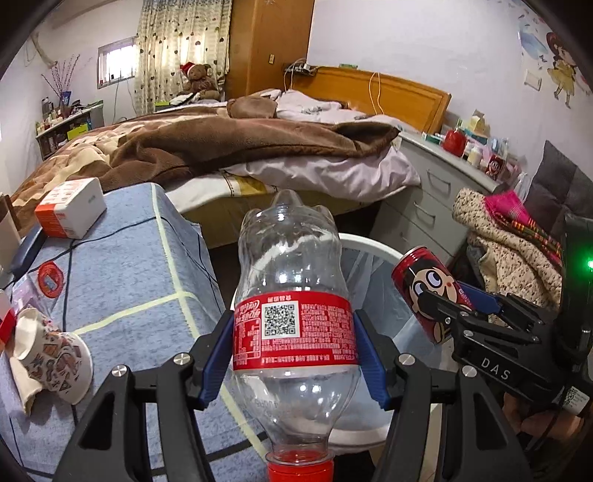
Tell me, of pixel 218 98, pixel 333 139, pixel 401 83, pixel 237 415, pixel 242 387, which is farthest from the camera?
pixel 218 98

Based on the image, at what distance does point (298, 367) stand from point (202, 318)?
0.151 meters

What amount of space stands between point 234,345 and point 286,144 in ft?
2.028

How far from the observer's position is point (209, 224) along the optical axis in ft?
1.918

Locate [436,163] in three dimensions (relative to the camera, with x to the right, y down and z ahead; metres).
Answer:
(0.472, -0.302, 0.597)

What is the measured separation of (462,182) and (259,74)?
179.0 cm

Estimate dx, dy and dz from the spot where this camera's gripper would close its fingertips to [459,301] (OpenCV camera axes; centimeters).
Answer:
(13.5, 0.2, 1.6)

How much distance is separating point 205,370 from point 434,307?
158 mm

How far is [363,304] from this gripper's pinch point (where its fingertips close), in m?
0.233

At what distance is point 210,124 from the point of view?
54.7 centimetres

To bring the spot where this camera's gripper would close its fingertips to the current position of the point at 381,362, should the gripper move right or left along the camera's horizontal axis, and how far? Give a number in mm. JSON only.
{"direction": "right", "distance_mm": 34}

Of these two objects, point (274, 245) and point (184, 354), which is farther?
point (274, 245)

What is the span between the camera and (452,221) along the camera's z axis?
61.9cm

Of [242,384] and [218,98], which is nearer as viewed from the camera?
[242,384]

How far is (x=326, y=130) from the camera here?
0.697 meters

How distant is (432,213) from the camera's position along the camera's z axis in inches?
26.85

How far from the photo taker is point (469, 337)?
9.2 centimetres

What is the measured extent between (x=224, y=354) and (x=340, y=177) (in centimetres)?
65.7

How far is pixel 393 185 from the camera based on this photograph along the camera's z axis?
2.322 ft

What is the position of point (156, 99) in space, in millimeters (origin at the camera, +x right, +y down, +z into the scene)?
(-1441, -1648, 1661)

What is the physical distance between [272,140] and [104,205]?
465 millimetres

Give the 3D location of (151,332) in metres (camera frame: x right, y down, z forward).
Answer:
(-0.131, 0.070, 0.173)

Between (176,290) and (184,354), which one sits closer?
(184,354)

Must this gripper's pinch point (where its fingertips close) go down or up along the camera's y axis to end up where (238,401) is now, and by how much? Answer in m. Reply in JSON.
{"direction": "down", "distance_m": 0.077}

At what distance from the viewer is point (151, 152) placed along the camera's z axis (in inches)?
20.73

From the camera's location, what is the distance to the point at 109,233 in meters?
0.258

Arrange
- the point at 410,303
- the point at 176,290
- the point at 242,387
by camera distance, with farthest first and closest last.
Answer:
the point at 176,290, the point at 410,303, the point at 242,387
